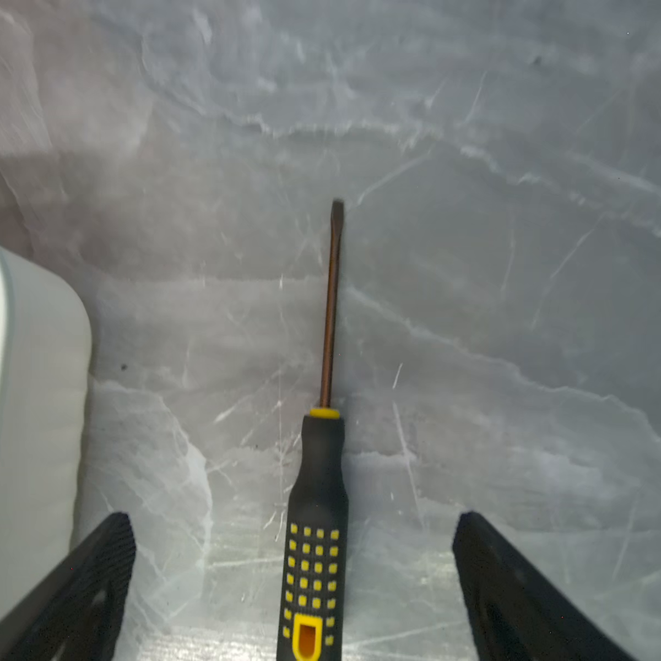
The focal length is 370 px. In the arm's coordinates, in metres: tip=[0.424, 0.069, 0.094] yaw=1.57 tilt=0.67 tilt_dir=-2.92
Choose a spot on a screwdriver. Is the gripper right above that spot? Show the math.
Screwdriver: pixel (318, 505)
Spot straight below the gripper: (324, 479)
Offset right in the image ≈ -0.003 m
Offset up in the image ≈ -0.009 m
Image right, in the arm's axes = (cos(yaw), sin(yaw)) = (cos(1.57), sin(1.57)) = (0.001, 1.000)
Image up, in the arm's axes = (-sin(yaw), cos(yaw)) = (-1.000, 0.001)
Move = offset right × image right + offset up × image up = -0.003 × (0.001, 1.000) + (-0.009) × (-1.000, 0.001) = (0.009, -0.003) m
Target = tip + move = (0.424, 0.069) + (0.009, -0.003) = (0.433, 0.066) m
Length of the move = √(0.009² + (-0.003)²) = 0.009 m
Lined up (within 0.02 m)? 0.009 < 0.02, so yes
